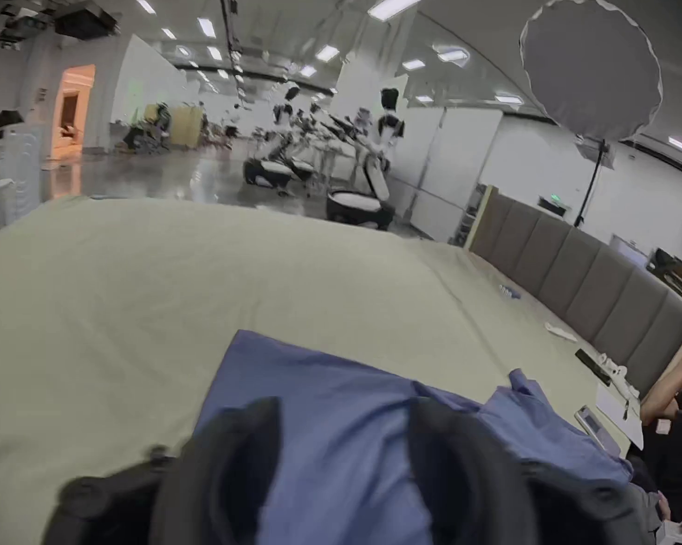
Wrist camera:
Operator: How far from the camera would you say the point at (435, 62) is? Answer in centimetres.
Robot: 641 centimetres
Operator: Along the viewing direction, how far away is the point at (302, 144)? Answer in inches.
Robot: 184 inches
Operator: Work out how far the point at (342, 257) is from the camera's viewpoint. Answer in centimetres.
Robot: 71 centimetres
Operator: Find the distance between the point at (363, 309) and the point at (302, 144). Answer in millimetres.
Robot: 4951 millimetres
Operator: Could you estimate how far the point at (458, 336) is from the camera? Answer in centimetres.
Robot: 50 centimetres
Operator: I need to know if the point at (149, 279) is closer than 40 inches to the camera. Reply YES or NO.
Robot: YES
